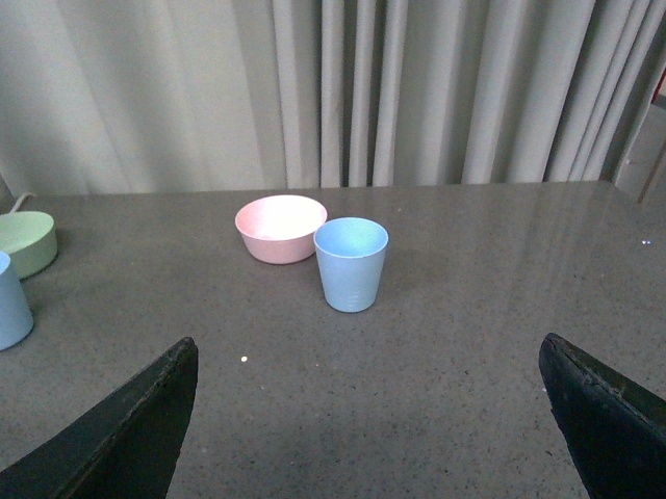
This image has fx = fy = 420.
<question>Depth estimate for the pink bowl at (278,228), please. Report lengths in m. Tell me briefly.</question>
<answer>The z-distance from the camera to the pink bowl at (278,228) is 0.60m.</answer>
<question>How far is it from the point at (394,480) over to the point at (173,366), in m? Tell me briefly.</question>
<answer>The direct distance between the point at (394,480) and the point at (173,366) works out to 0.27m.</answer>
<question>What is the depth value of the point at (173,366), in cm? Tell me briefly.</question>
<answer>Measured from the camera, the point at (173,366) is 9cm away.</answer>
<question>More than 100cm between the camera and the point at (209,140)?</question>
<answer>No</answer>
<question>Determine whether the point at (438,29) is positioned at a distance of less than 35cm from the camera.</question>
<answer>No</answer>
